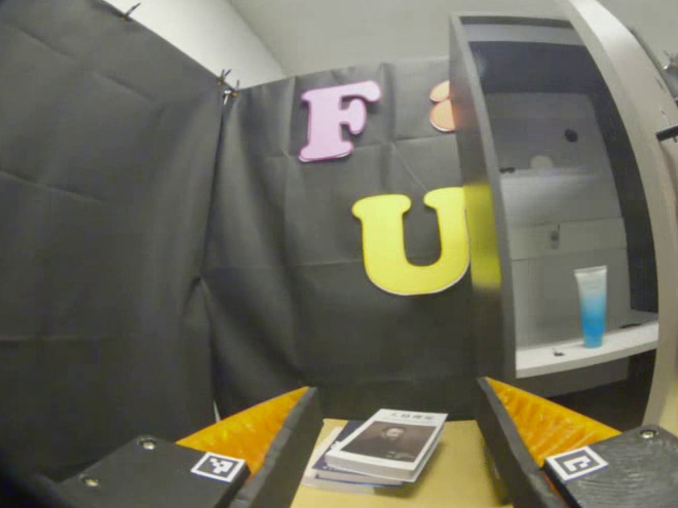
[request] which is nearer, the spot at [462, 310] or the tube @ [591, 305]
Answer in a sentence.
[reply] In this photo, of the spot at [462, 310] and the tube @ [591, 305], the one closer to the camera is the tube @ [591, 305].
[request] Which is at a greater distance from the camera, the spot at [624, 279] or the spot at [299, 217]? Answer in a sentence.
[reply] Between the spot at [624, 279] and the spot at [299, 217], the more distant from the lens is the spot at [299, 217].
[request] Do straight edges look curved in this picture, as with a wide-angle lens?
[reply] Yes, noticeably curved
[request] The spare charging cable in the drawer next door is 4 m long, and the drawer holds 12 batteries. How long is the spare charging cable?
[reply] The spare charging cable is 4 m long.
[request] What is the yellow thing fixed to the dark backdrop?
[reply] A letter U
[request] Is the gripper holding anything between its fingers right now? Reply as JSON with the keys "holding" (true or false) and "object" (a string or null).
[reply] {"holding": false, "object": null}
